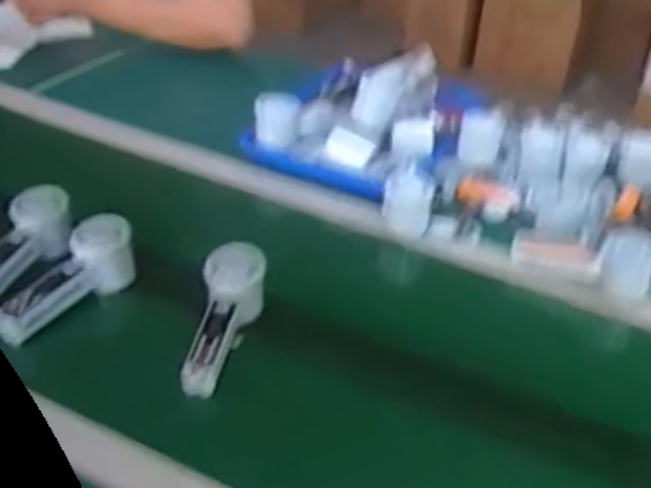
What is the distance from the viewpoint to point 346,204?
38.65 inches

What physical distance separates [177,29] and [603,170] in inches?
28.08

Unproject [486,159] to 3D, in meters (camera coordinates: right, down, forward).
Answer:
(0.205, -0.109, 1.024)

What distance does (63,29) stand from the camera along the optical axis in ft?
4.193

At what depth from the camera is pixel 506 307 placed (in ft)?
3.097

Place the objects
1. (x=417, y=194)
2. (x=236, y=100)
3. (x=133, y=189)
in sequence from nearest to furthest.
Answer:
(x=417, y=194), (x=133, y=189), (x=236, y=100)

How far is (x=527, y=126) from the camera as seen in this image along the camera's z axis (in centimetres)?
106.1

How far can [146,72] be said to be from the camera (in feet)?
4.072

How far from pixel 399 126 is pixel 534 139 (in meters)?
0.177

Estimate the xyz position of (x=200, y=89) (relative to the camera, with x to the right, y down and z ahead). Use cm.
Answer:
(-19.0, -23.6, 123.8)

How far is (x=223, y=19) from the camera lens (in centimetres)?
129.4

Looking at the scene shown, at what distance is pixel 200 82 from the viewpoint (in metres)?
1.244

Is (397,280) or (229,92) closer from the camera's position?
(397,280)

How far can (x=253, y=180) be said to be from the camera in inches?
41.02

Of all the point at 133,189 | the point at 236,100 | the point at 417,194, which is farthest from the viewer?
the point at 236,100

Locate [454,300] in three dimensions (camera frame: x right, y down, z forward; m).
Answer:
(0.155, 0.068, 0.963)

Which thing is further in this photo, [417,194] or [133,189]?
[133,189]

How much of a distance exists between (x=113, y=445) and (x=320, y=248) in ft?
1.390

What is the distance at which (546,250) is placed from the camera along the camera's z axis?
86.5cm

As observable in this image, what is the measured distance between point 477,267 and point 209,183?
356mm

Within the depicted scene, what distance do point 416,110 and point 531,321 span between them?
0.316 meters

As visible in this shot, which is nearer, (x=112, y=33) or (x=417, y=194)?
(x=417, y=194)

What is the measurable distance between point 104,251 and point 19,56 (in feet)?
1.923
